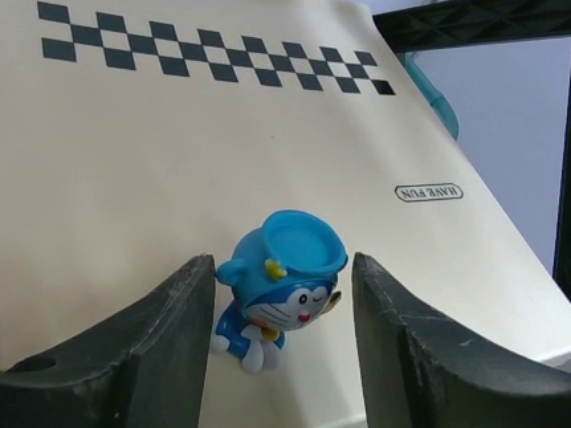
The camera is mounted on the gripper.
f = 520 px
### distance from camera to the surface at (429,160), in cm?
~26.6cm

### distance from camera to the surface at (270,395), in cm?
~15.1cm

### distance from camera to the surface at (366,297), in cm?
~12.2cm

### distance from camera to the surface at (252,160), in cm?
~21.4cm

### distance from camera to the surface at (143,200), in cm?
~17.7cm

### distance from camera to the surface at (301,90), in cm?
~26.1cm

